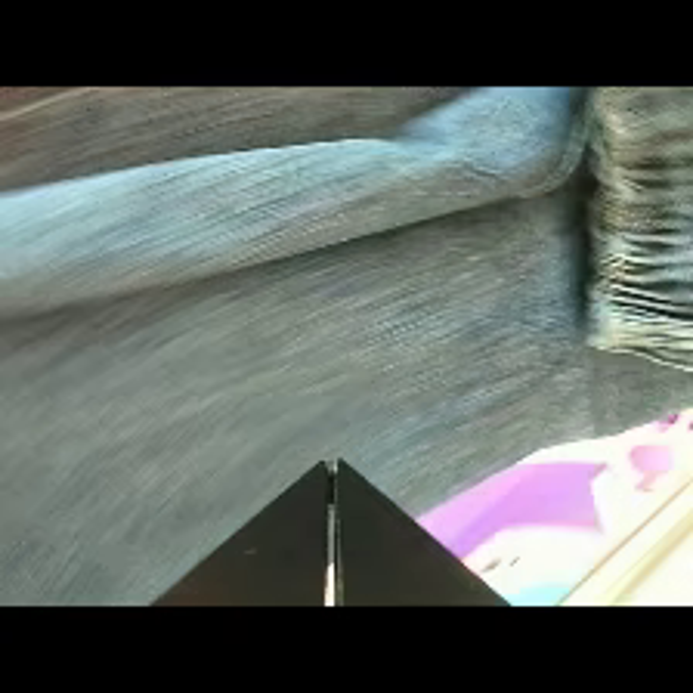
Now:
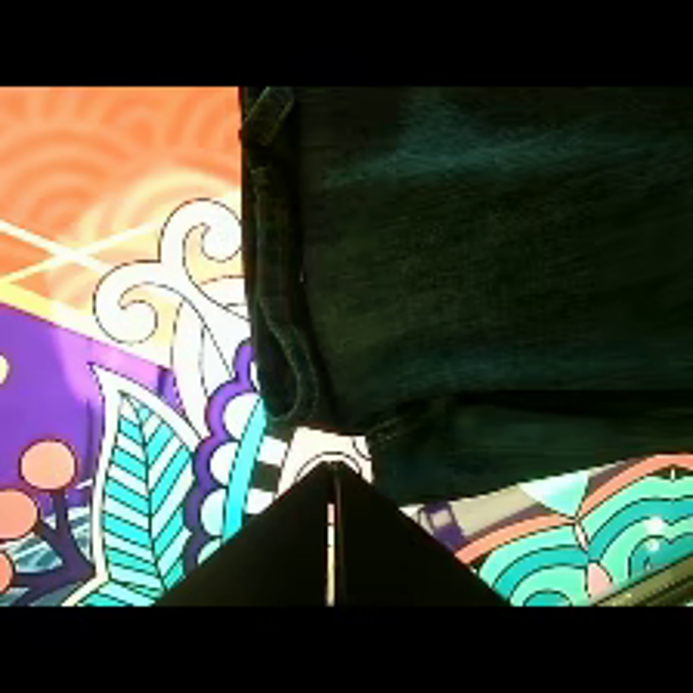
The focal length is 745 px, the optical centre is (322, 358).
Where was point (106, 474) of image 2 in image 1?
out of view
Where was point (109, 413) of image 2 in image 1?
out of view
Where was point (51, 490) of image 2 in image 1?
out of view
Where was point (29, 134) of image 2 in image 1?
out of view
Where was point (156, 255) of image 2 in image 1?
out of view
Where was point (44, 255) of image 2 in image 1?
out of view
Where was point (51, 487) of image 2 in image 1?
out of view
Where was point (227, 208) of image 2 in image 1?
out of view
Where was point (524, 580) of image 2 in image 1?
out of view
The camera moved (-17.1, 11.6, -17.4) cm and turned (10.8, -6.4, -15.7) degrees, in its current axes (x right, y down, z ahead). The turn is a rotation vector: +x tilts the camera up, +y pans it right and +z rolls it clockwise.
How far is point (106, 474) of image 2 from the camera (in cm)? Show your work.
Same point in image 1: out of view, so can't triangulate
Depth ≈ 46.1 cm
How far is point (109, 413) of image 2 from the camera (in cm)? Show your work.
Same point in image 1: out of view, so can't triangulate
Depth ≈ 45.9 cm
